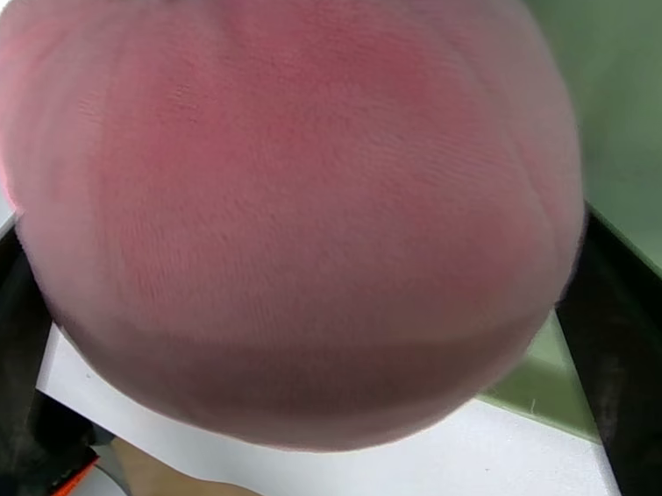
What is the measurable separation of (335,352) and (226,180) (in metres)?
0.03

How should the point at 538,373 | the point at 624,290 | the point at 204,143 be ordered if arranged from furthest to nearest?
the point at 538,373, the point at 624,290, the point at 204,143

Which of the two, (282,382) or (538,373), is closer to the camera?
(282,382)

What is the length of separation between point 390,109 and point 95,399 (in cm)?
30.4

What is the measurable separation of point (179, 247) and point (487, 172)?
3.9 centimetres

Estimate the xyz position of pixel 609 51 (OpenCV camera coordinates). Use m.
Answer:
(0.050, -0.036, 0.111)

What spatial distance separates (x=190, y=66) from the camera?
0.07 meters

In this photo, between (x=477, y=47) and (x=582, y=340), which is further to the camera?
(x=582, y=340)

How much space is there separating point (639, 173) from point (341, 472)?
0.519 feet

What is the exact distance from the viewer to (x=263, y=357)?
76mm

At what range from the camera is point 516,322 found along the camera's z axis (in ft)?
0.27

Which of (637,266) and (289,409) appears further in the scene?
(637,266)

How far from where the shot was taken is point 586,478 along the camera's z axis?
17.0cm

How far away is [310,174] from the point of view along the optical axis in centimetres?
6.9

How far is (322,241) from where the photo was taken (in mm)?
71

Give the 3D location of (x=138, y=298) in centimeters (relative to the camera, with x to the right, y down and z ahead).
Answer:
(-2.6, 0.7, 7.3)

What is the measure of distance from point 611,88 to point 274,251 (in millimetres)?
79

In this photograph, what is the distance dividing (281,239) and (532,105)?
1.43 inches

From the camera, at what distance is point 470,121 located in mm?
72

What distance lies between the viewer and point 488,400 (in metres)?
0.15

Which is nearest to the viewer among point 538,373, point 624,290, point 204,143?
point 204,143

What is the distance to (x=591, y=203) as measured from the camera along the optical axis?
0.13 m

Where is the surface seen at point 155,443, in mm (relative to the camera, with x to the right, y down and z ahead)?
(-96, 107, 303)
